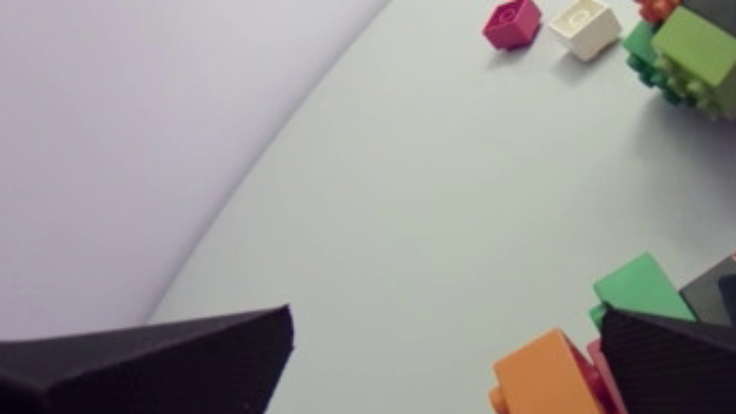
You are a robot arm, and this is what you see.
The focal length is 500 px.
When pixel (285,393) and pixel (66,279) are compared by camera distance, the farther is pixel (66,279).
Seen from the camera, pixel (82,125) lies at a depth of 0.549 m.
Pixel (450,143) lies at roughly 0.319 m from the camera.
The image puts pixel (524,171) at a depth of 0.249 m.
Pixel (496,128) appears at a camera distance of 0.290 m.
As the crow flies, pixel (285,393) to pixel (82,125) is 0.455 m.
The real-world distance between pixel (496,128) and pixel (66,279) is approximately 0.589 m.
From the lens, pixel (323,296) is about 0.324 m away.
